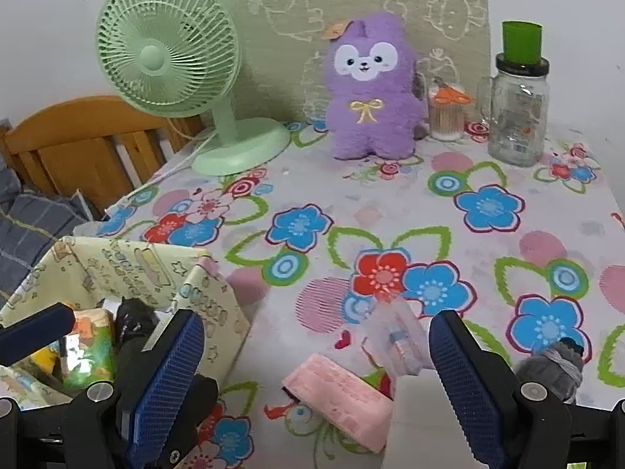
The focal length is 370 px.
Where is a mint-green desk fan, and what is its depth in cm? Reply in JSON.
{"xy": [168, 45], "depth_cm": 39.6}
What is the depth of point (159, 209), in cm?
51.9
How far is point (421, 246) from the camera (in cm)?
36.9
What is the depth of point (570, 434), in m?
0.05
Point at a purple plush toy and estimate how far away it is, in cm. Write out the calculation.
Location: (374, 113)
Endpoints: (327, 87), (412, 85)
Apparent span = sqrt((412 - 327)^2 + (87 - 85)^2) = 85 px
True span ≈ 11.9 cm
Depth = focal length * true span / apparent span = 370 * 11.9 / 85 = 51.8 cm
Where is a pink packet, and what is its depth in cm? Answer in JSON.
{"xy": [326, 387], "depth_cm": 25.8}
